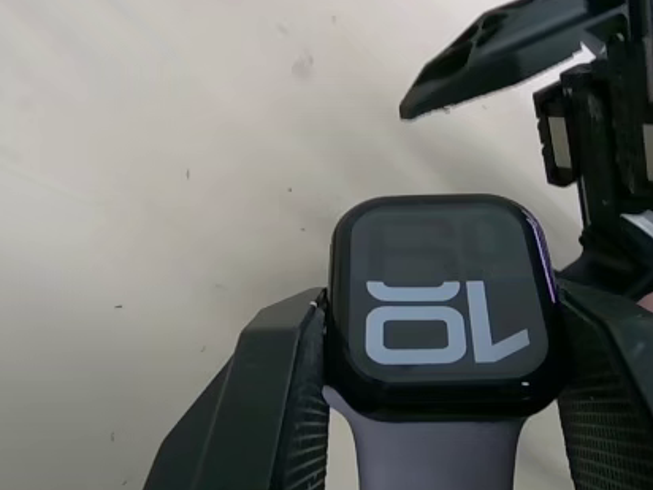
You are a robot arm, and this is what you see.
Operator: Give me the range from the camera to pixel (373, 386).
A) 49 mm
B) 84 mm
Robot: B
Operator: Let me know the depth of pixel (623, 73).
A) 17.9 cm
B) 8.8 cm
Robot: A
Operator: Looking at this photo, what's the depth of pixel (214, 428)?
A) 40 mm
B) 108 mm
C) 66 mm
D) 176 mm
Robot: C
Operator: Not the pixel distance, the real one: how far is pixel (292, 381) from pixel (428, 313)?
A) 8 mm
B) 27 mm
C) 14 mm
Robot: B
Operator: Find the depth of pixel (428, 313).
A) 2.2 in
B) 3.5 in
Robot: B
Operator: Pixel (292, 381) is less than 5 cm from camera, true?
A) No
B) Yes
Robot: A
